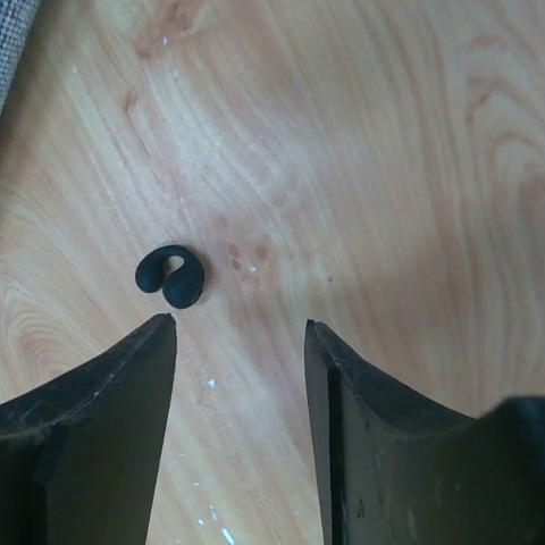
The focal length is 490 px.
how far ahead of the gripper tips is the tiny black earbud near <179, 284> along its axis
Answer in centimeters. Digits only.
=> 3
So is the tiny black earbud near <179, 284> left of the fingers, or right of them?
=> left
